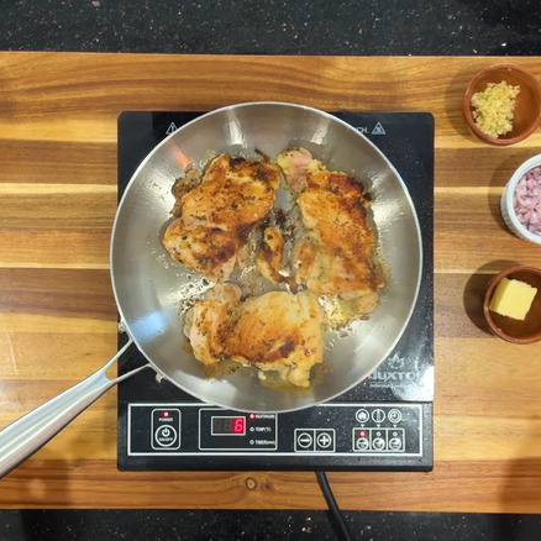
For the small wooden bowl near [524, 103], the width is 7.8cm.
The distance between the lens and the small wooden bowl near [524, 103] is 75.7cm.
